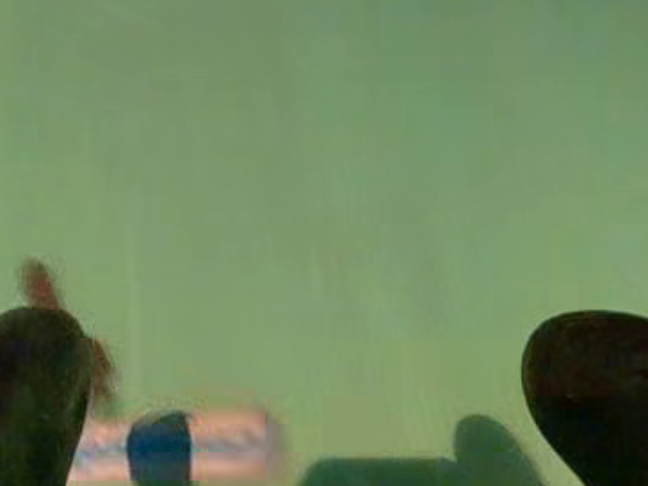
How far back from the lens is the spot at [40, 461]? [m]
0.079 meters

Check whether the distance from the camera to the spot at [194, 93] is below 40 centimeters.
yes

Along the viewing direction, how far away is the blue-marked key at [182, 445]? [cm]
16.7 centimeters

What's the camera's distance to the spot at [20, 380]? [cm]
7.7 centimeters

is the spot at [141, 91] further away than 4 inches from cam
yes

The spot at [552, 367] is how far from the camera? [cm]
9.8 centimeters

